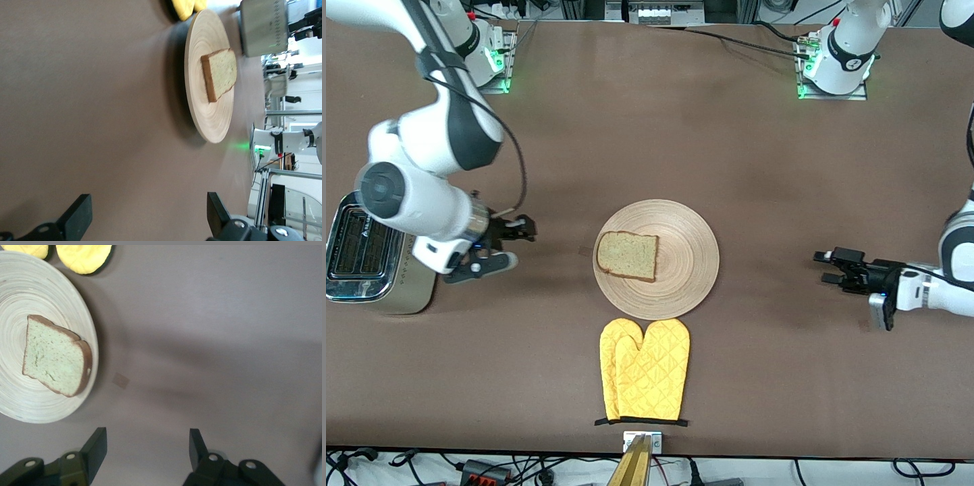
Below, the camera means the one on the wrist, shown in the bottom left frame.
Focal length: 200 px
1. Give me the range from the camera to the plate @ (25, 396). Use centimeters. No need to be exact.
Approx. 39 centimetres
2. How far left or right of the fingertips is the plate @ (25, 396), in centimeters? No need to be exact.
26 centimetres to the left
